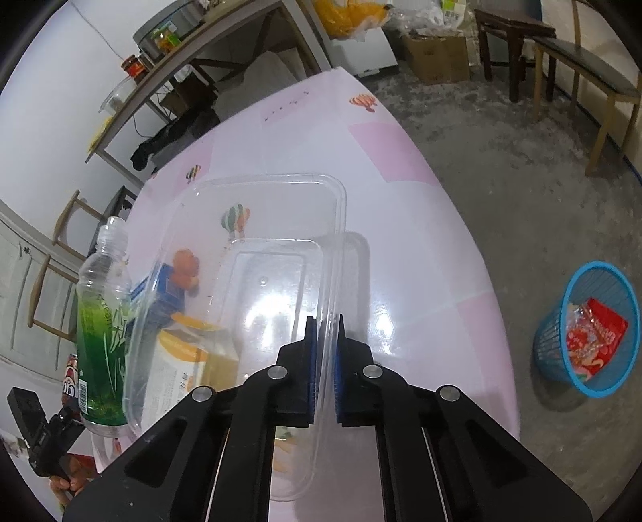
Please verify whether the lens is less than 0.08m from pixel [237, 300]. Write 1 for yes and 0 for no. 0
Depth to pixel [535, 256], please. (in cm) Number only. 48
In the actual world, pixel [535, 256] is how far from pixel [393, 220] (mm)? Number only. 598
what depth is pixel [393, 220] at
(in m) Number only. 0.16
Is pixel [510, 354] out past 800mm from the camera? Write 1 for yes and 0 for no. 0
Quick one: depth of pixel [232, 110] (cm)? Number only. 100
